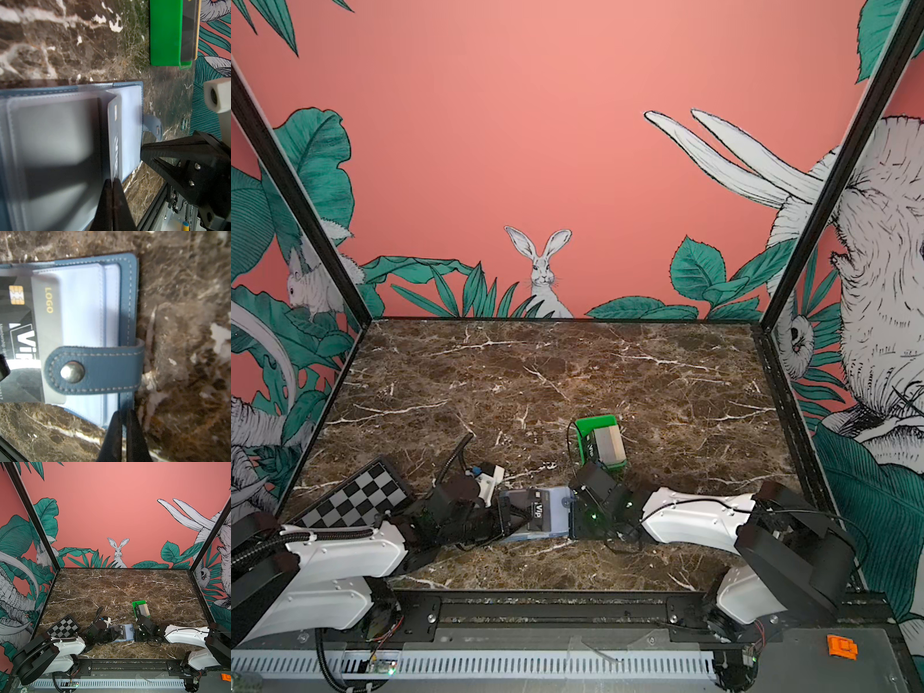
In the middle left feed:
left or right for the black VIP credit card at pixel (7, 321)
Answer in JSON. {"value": "left"}
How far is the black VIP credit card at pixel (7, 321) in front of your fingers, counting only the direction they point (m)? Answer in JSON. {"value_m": 0.035}
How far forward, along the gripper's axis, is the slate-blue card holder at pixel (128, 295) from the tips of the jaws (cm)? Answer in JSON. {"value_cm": 1.6}
